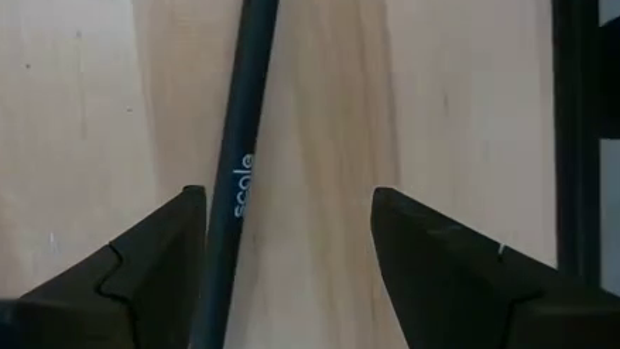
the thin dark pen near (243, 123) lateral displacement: 0.012 metres to the left
